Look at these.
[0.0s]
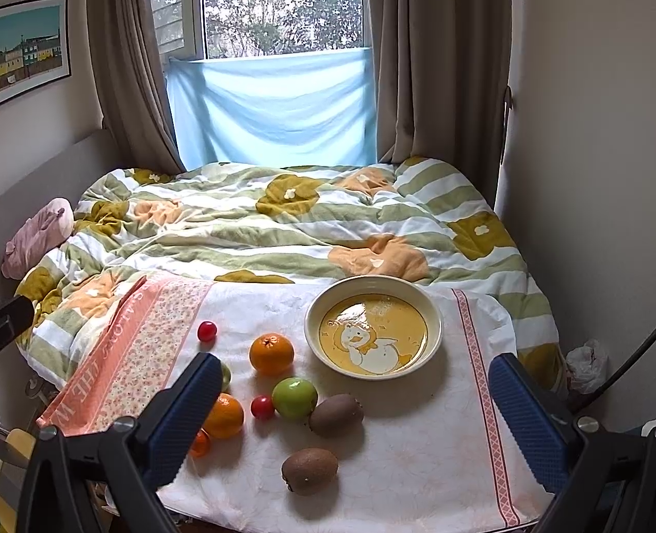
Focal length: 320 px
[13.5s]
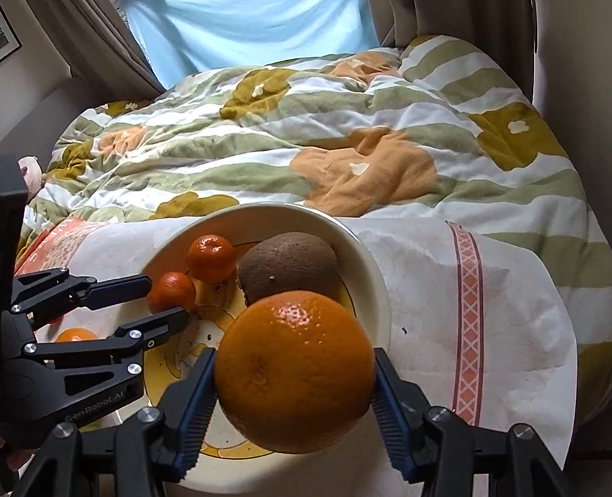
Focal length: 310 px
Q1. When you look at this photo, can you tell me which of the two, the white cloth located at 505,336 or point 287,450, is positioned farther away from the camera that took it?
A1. The white cloth located at 505,336

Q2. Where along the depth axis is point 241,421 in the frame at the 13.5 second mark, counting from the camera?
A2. Around 85 mm

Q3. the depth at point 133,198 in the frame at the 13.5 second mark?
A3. Around 749 mm

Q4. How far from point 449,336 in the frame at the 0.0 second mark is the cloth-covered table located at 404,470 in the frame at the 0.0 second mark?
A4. Around 220 mm

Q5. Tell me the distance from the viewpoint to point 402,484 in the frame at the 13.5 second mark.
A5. Around 123 mm

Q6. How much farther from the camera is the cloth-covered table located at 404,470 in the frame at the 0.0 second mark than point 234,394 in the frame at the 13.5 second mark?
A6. 213 mm

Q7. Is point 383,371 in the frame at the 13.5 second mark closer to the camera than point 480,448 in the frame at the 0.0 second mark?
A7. Yes

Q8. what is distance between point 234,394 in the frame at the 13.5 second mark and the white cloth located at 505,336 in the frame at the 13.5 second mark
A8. Around 159 mm

